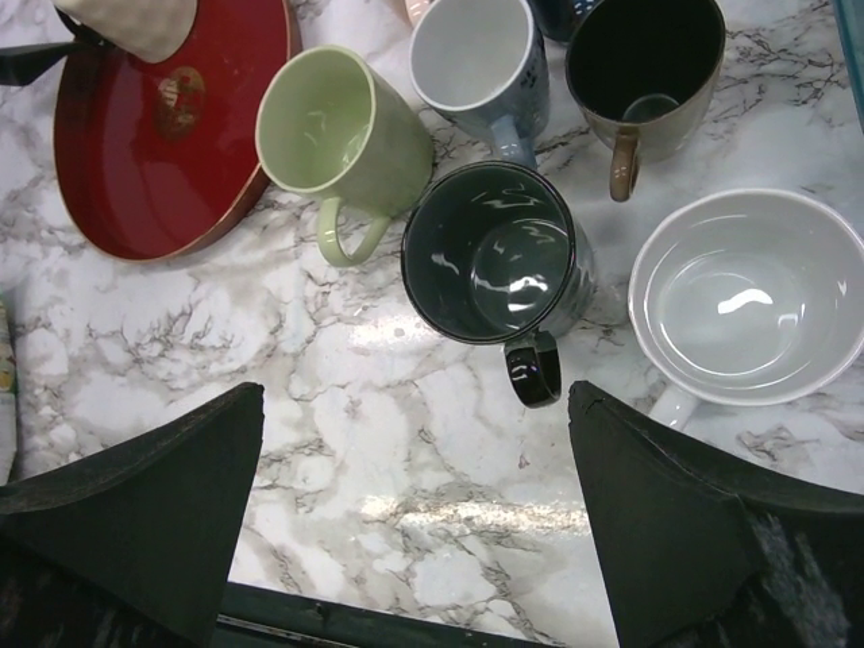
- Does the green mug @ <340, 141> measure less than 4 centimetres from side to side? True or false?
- false
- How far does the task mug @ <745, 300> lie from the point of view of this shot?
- The range from the camera to the task mug @ <745, 300> is 28 centimetres.
